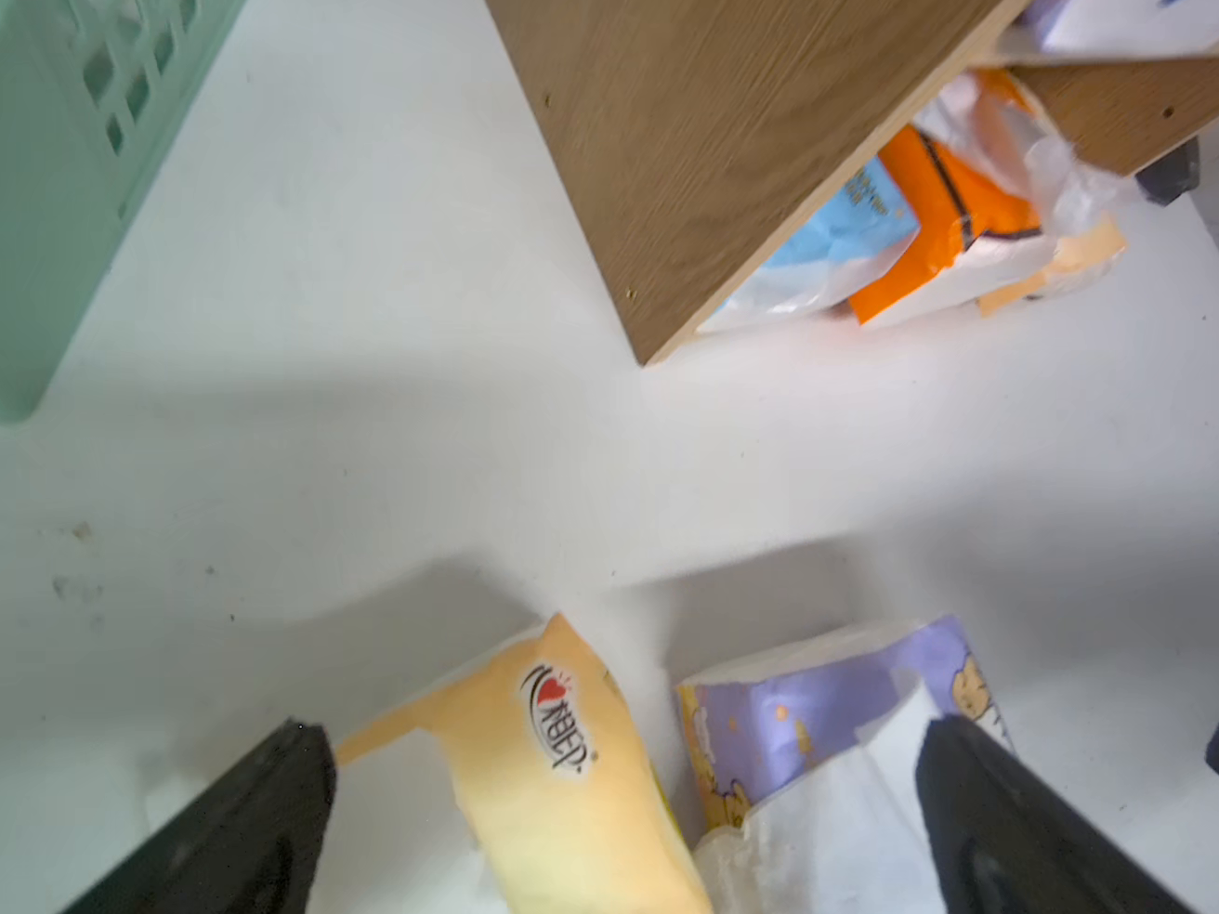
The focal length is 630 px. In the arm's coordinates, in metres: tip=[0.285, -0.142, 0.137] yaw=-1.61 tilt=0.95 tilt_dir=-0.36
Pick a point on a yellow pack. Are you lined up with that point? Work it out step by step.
Yellow pack: at (577, 808)
Spot straight below the gripper: (506, 722)
Gap right in the picture ≈ 0.020 m
Gap up in the picture ≈ -0.019 m
Picture right, in the arm's axes = (cos(yaw), sin(yaw)) = (cos(-1.61), sin(-1.61)) = (-0.039, -0.999)
Picture up, in the arm's axes = (-sin(yaw), cos(yaw)) = (0.999, -0.039)
Move = gap right × picture right + gap up × picture up = 0.020 × (-0.039, -0.999) + (-0.019) × (0.999, -0.039) = (-0.020, -0.019) m
New position = tip + move = (0.285, -0.142) + (-0.020, -0.019) = (0.265, -0.161) m
Distance to move = √((-0.020)² + (-0.019)²) = 0.028 m
Lined up (within 0.02 m)? 0.028 ≥ 0.02, so no
